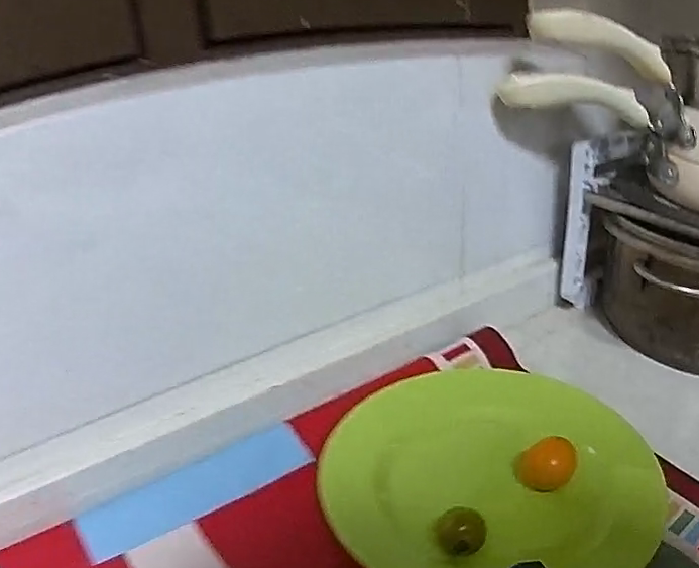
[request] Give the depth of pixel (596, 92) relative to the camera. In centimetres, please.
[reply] I'd estimate 45.5 centimetres.
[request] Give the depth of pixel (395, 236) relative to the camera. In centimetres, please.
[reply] I'd estimate 46.4 centimetres.
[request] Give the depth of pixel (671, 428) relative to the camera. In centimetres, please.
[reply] I'd estimate 42.4 centimetres.
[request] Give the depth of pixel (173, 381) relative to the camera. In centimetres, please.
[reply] I'd estimate 38.0 centimetres.
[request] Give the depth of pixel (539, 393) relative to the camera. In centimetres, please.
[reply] I'd estimate 43.3 centimetres.
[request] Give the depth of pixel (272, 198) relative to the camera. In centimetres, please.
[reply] I'd estimate 38.7 centimetres.
